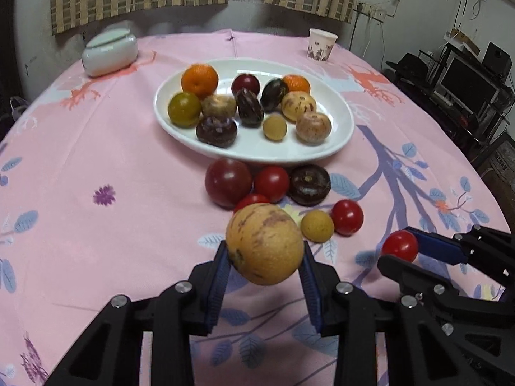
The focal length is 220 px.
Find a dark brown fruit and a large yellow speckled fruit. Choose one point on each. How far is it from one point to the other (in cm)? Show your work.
Dark brown fruit: at (310, 182), depth ≈ 19.6 cm
Large yellow speckled fruit: at (264, 239), depth ≈ 9.2 cm
Offset in the image plane ≈ 5.0 cm
Depth offset = 19.6 − 9.2 = 10.4 cm
Straight-line distance = √(offset in the image plane² + depth offset²) = √(5.0² + 10.4²) = 11.5 cm
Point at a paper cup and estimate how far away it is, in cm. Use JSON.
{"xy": [321, 41], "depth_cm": 42.8}
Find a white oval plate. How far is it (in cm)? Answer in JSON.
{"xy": [252, 147], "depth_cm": 23.2}
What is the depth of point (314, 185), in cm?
19.4
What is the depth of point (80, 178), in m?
0.175
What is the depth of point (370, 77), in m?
0.460
